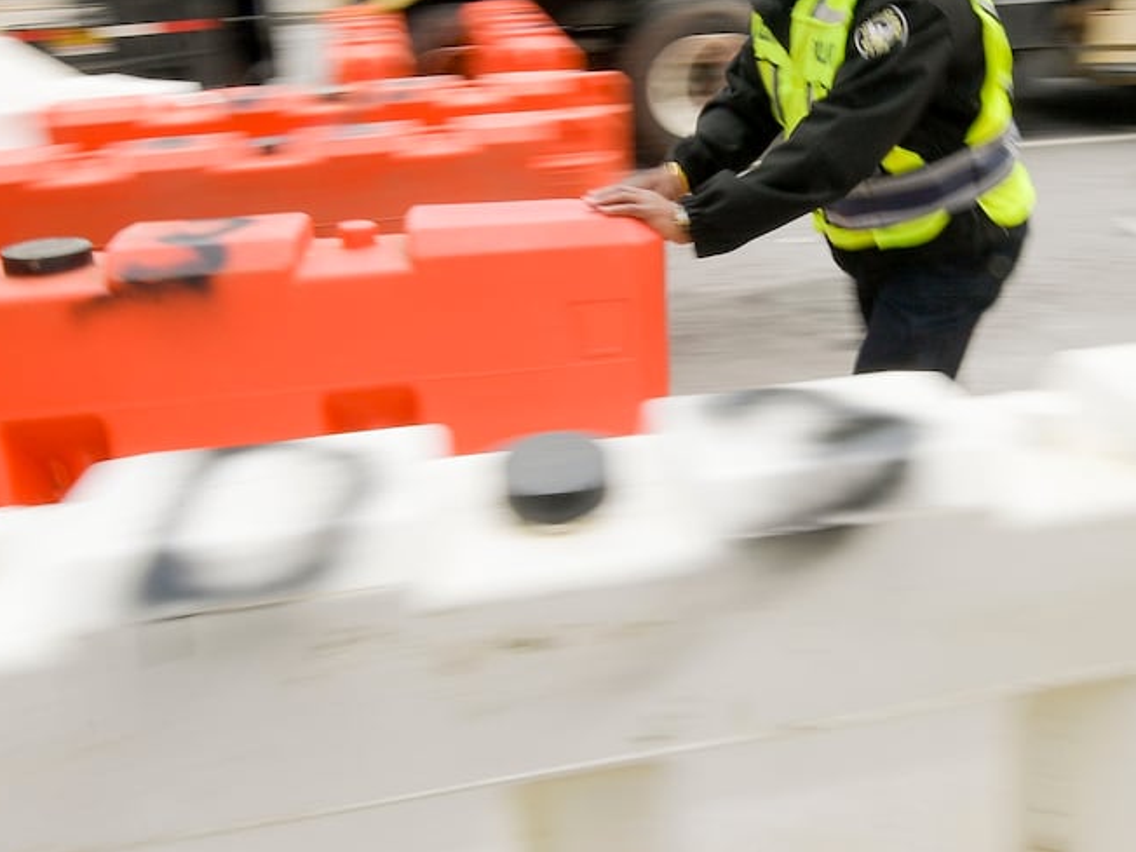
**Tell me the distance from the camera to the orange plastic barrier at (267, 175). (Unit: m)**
around 4.21 metres

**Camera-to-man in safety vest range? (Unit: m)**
around 2.89 metres

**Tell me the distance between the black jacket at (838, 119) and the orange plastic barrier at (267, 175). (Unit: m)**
around 1.90 metres

